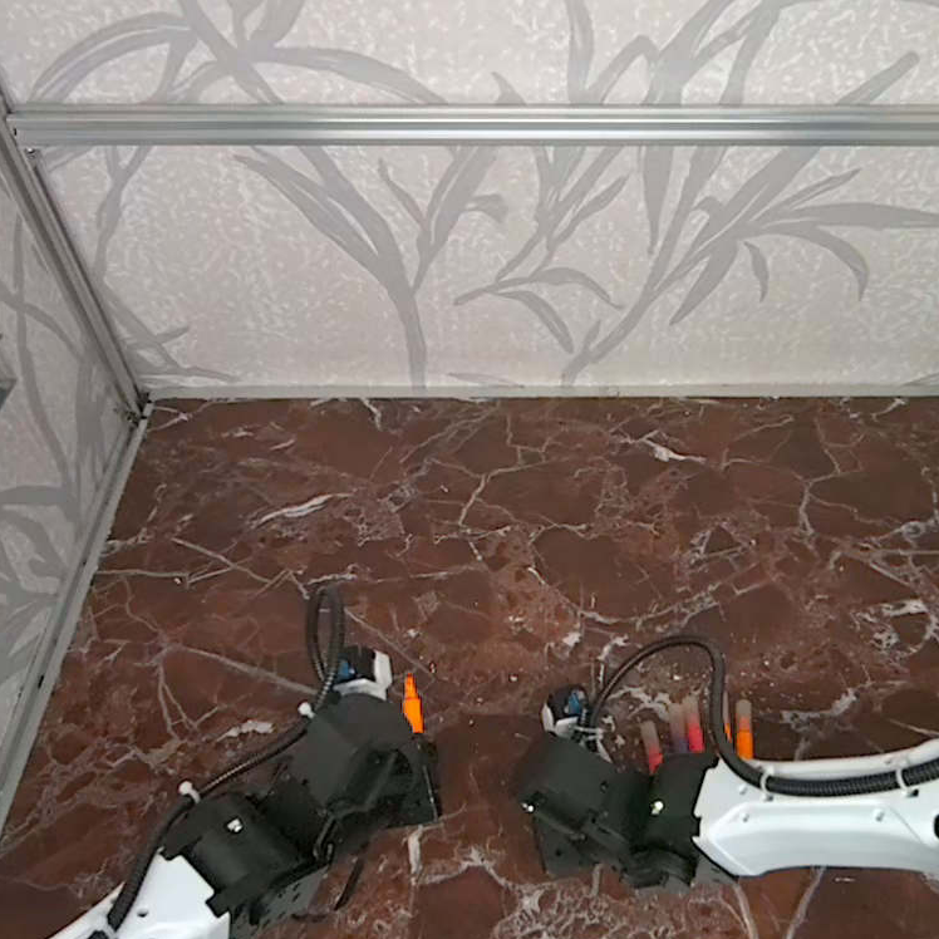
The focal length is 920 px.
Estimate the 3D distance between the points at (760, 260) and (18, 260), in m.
0.855
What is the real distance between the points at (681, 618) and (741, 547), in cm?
12.7
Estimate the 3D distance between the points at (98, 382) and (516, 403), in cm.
54.6
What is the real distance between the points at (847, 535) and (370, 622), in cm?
56.4
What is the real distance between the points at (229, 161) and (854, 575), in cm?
84.2
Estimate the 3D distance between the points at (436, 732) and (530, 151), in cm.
62.9
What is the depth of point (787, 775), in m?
0.568
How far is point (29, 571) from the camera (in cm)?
104.5
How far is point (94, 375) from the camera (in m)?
1.193
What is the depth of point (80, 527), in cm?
116.1
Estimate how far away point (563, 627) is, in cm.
101.5
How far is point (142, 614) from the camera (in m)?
1.029
